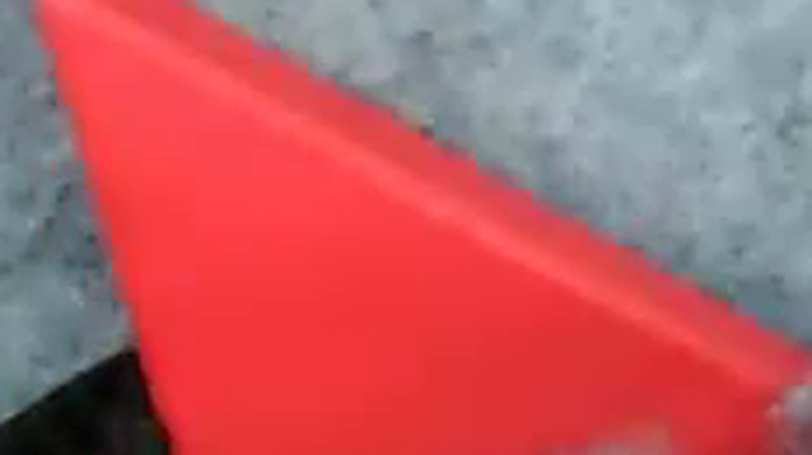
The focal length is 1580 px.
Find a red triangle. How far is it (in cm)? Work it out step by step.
Location: (474, 439)
Opposite edges: (171, 433), (673, 279)
Apparent size = √((673 − 171)² + (433 − 279)²) = 525 px
Actual size ≈ 3.7 cm
Depth = focal length × actual size ÷ apparent size = 1580 × 3.7 ÷ 525 = 11.1 cm
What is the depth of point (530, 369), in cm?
11.2
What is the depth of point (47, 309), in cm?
11.1
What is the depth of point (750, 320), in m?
0.116
